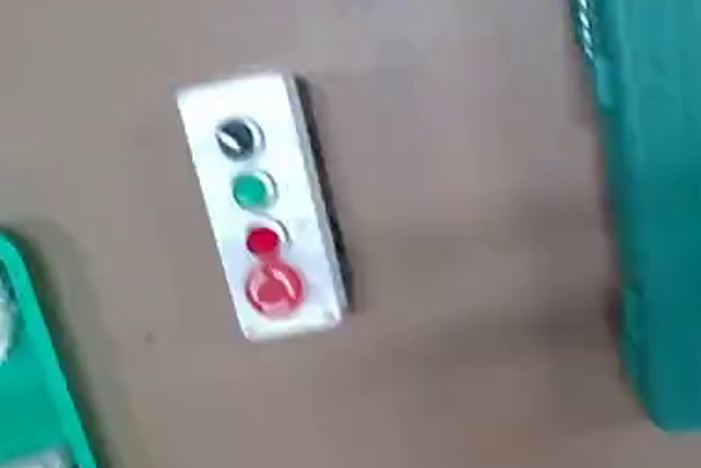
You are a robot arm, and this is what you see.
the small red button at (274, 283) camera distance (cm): 47.2
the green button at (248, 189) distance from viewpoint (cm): 46.0
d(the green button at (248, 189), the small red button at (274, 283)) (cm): 6.3
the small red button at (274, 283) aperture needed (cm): 3.8
